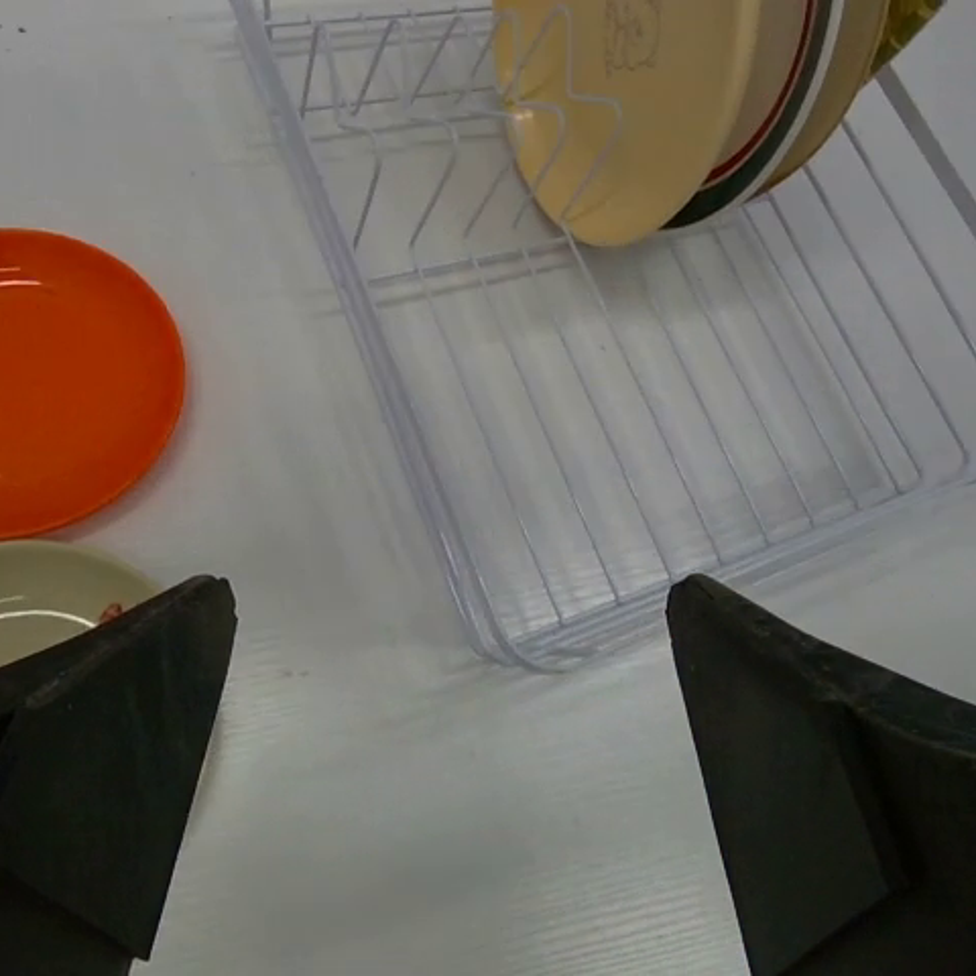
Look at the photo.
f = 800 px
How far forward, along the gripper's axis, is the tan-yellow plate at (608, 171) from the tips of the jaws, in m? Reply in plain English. Counting only the direction the gripper points, the tan-yellow plate at (608, 171) is ahead of the jaw tips by 0.290 m.
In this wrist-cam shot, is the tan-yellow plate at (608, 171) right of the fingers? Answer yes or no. yes
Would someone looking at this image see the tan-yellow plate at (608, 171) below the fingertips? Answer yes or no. No.
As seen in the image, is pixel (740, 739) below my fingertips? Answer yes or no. Yes.
